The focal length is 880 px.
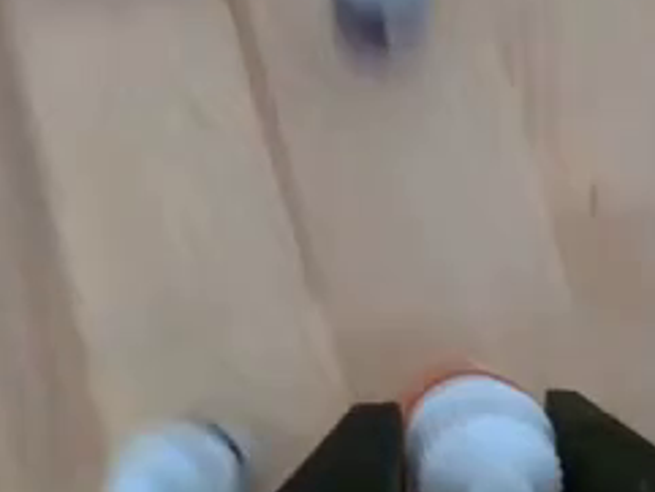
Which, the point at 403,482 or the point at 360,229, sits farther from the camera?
the point at 360,229

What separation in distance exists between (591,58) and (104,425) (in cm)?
12.1

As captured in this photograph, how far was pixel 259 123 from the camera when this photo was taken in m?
0.180

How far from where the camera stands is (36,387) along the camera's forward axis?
0.579 feet

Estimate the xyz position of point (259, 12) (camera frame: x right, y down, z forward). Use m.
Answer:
(-0.014, -0.048, 0.184)

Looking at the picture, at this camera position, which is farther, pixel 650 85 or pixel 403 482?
pixel 650 85

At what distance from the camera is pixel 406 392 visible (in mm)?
168

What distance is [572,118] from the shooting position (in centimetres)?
17.3

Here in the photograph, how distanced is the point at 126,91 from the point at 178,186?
0.076ft

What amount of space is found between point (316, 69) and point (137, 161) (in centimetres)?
4.1

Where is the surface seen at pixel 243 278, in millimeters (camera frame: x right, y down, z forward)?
(-16, 7, 175)

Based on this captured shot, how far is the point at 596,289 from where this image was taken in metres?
0.167

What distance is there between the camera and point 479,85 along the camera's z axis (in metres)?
0.176

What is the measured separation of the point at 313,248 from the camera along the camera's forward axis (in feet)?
0.573

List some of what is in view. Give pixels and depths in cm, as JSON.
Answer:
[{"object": "small orange-bodied food coloring bottle", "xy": [482, 458], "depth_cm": 8.2}]

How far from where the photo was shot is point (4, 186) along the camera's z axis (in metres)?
0.184

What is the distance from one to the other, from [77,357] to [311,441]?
5.0 cm
